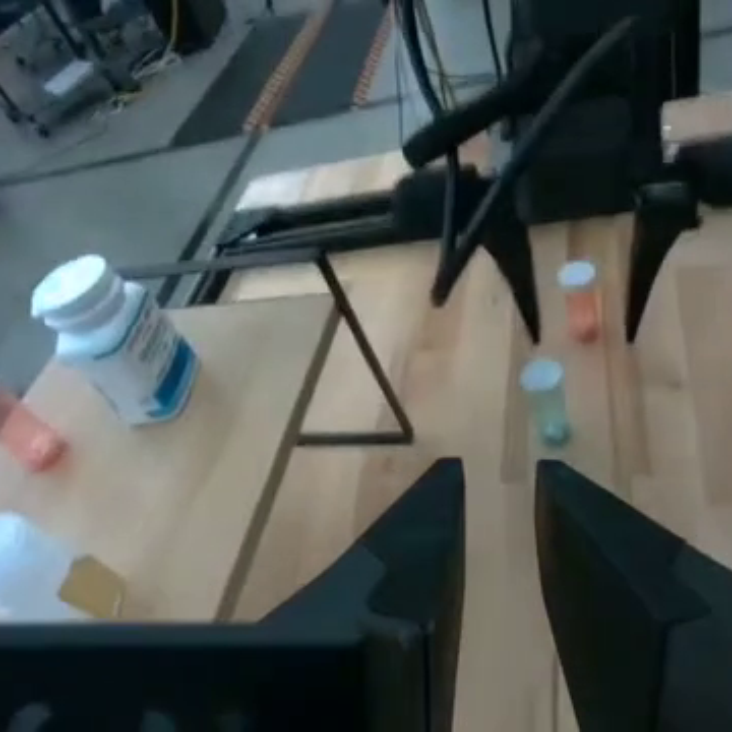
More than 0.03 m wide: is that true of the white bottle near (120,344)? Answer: yes
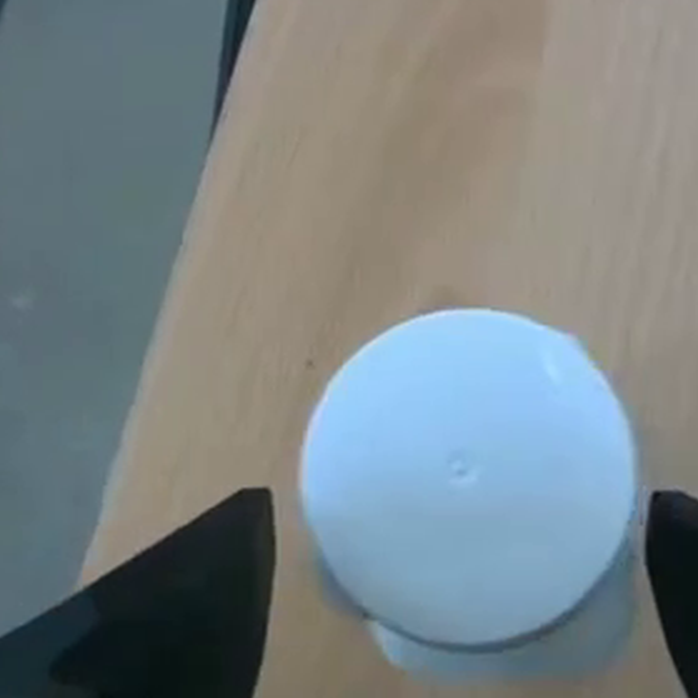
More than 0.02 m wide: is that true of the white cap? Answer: yes
